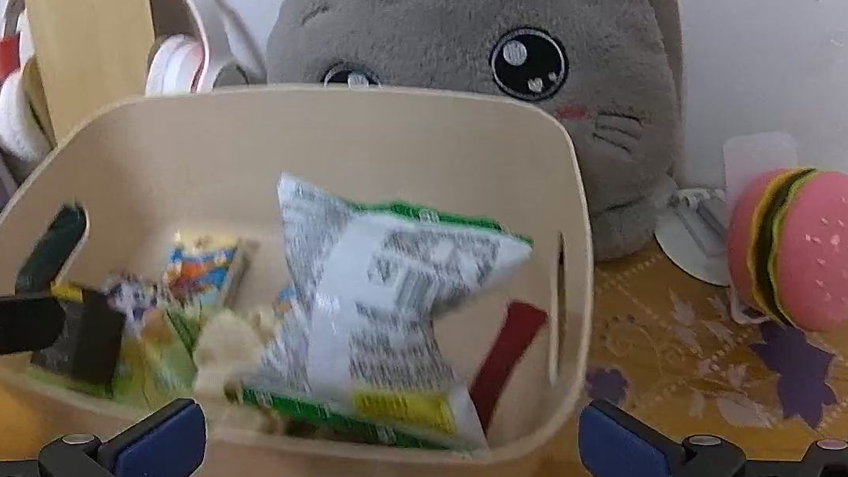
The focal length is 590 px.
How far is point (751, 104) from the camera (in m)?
0.32
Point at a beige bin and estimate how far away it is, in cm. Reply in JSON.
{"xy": [153, 167], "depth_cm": 35.2}
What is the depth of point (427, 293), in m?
0.18
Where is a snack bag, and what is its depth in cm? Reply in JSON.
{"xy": [354, 358], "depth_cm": 18.9}
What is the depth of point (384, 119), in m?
0.31
